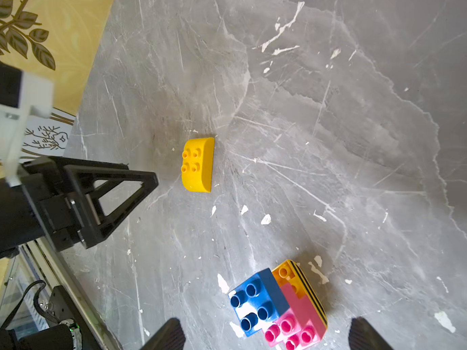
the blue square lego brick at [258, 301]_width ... 0.036 meters
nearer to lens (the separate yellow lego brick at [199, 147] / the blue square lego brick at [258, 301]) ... the blue square lego brick
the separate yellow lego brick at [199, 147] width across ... 0.037 meters
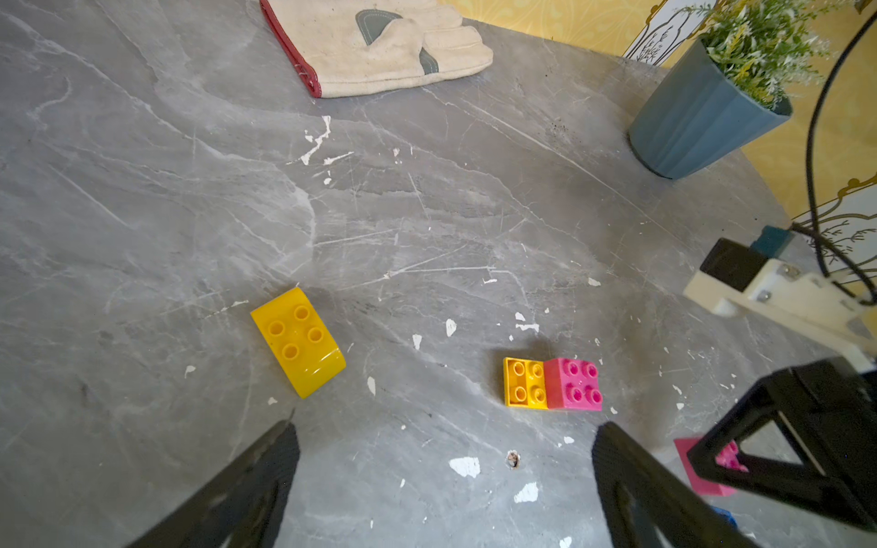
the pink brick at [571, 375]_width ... 0.036 meters
